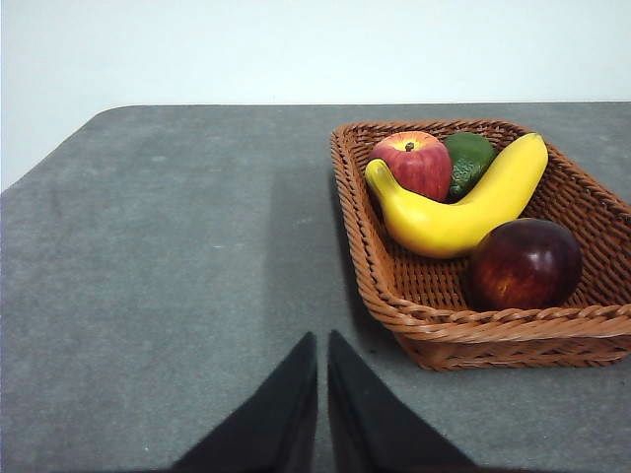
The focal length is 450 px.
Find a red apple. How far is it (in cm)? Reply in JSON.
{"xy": [417, 158], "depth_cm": 34.4}
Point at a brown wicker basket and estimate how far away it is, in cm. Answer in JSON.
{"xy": [410, 291], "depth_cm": 30.8}
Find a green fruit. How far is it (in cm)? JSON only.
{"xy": [471, 152], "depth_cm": 38.8}
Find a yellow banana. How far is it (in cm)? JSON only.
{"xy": [435, 229], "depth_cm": 30.5}
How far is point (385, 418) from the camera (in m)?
0.079
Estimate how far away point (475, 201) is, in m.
0.334
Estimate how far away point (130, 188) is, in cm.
45.2
